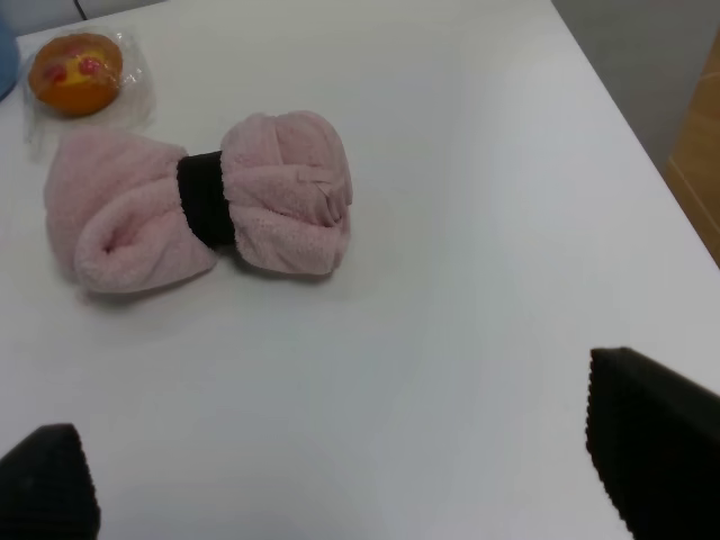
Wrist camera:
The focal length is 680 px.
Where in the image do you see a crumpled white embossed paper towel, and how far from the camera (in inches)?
There isn't a crumpled white embossed paper towel in this view.
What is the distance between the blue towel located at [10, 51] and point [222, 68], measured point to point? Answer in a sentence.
I can't tell, because I don't see any blue towel.
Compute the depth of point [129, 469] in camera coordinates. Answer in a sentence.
It's about 13.7 inches away.
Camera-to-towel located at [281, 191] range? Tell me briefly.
Close to 14.4 inches.
